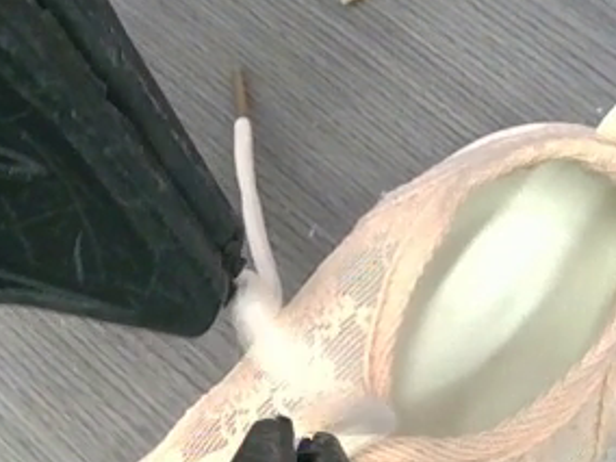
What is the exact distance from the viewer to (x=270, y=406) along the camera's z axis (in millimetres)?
193

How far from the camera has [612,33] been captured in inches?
10.46

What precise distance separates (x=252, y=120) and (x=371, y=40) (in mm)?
41

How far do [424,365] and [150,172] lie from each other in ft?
0.264

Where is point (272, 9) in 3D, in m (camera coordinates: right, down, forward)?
(-0.010, -0.065, 0.286)

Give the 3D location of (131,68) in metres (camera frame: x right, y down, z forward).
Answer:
(-0.024, -0.022, 0.131)

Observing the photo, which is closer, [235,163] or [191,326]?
[191,326]

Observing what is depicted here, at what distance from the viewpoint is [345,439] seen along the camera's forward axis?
0.182m

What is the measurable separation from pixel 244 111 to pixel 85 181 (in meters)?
0.155

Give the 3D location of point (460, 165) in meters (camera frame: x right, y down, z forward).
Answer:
(0.031, -0.013, 0.191)

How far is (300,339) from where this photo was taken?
0.641 ft

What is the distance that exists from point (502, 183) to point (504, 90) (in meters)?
0.091

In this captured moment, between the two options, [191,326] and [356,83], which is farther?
[356,83]

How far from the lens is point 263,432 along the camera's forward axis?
0.463 feet

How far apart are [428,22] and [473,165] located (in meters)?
0.101

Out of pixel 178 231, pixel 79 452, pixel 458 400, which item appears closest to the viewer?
pixel 178 231

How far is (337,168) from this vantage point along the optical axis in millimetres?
270

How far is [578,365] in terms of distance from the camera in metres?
0.171

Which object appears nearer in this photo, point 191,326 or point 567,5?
point 191,326

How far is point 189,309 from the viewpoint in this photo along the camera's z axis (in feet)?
0.466

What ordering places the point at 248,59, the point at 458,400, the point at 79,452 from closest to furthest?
the point at 458,400, the point at 79,452, the point at 248,59

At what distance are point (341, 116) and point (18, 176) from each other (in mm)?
158

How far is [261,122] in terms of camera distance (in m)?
0.278
